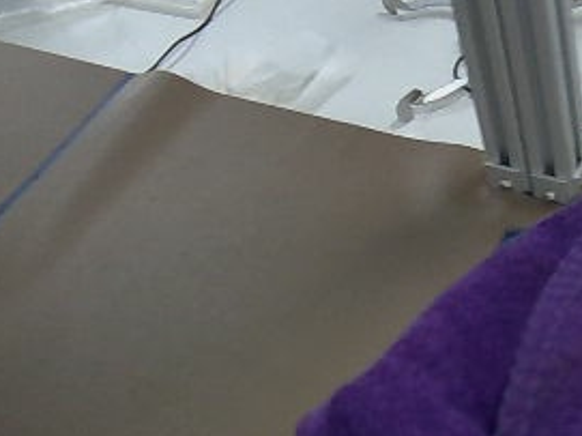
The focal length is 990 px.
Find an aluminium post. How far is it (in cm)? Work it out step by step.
Pixel: (499, 1)
Edge pixels: (453, 18), (570, 2)
Size in pixels = sqrt((570 - 453)**2 + (18 - 2)**2) = 118 px
Physical size ~ 6.8 cm
Depth = focal length * physical size / size in pixels = 990 * 6.8 / 118 = 57.1 cm
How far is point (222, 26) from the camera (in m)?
1.054
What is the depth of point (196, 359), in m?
0.643
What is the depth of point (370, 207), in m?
0.693
